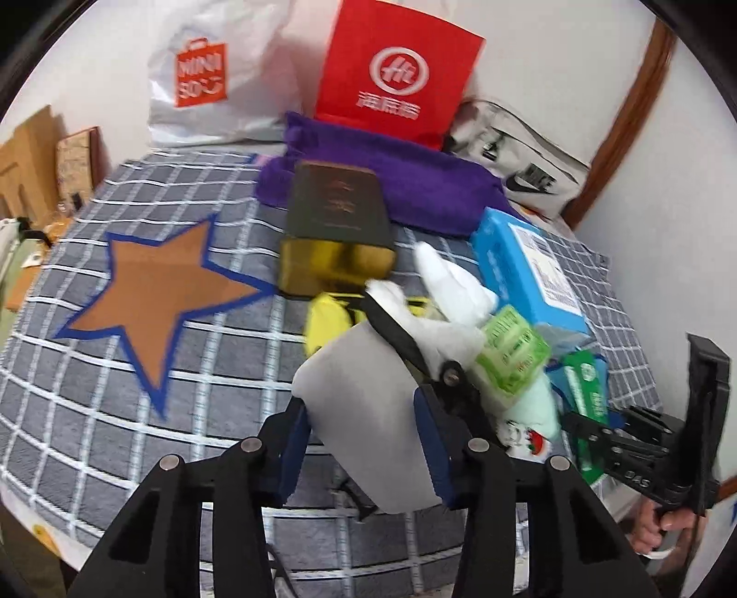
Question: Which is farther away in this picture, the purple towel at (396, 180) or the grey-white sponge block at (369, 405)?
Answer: the purple towel

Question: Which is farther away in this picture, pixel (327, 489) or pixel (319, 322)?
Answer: pixel (319, 322)

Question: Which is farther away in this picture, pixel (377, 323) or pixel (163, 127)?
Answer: pixel (163, 127)

